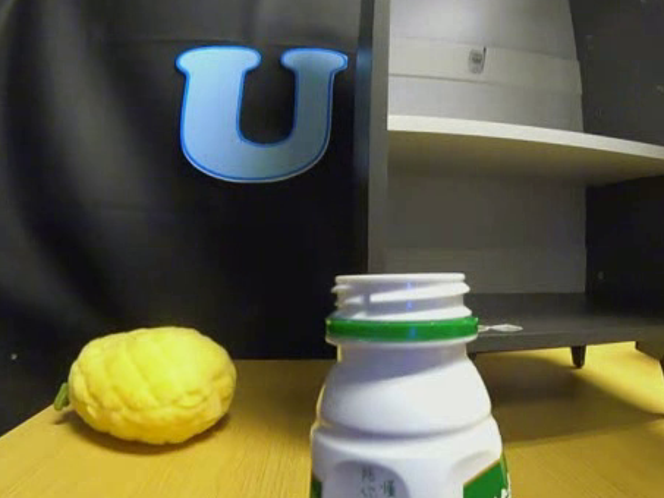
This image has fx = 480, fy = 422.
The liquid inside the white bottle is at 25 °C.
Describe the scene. An open white bottle with a green ring around its neck stands in the foreground, with a bumpy yellow fruit-like object to its left on a wooden surface. Behind them are a dark backdrop with a blue letter U and a grey shelving unit.
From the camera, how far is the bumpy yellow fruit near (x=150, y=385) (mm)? Looks like 411 millimeters.
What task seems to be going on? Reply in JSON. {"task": "unclear", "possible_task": "approaching or handling the open white bottle"}
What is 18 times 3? It's 54.
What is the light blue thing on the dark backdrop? It is a decorative letter U.
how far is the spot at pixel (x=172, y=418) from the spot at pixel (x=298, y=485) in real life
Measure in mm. Roughly 143 millimeters in a straight line.
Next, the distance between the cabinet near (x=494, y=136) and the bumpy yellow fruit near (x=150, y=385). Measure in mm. Straight line: 406 millimeters.
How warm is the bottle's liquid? The liquid in the bottle is at 25 °C.
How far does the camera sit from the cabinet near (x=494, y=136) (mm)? 371 millimeters, roughly.
